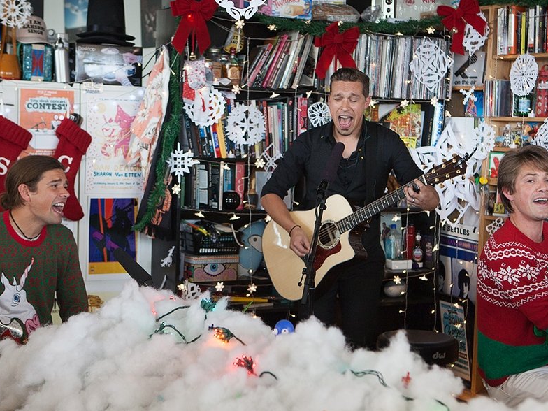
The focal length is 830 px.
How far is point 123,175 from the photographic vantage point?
437 centimetres

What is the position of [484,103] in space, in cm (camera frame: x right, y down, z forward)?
(115, -56, 448)

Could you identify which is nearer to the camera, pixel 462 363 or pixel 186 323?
pixel 186 323

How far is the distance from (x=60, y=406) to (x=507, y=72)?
348 cm

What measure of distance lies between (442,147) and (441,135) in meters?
0.08

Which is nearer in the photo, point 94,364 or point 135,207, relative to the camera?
point 94,364

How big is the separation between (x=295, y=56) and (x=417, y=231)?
4.11 ft

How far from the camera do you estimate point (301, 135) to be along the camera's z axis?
3.74 m

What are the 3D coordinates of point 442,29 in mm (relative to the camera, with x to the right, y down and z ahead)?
(950, -994, 4617)

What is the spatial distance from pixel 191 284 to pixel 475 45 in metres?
1.99

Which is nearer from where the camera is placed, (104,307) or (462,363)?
(104,307)

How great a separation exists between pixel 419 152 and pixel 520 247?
219cm

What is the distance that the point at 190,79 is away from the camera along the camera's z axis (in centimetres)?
422

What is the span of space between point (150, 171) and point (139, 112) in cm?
32

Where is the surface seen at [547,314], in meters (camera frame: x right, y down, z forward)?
(0.80, 0.32, 2.40)

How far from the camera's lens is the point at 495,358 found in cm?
251

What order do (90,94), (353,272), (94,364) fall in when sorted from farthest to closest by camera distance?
(90,94) → (353,272) → (94,364)

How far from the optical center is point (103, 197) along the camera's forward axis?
4338mm

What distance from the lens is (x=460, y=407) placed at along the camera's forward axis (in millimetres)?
1375

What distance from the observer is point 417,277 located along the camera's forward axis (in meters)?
4.74

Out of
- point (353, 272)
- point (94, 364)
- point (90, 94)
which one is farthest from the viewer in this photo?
point (90, 94)

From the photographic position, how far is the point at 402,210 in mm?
4700

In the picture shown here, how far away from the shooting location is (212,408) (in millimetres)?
1490
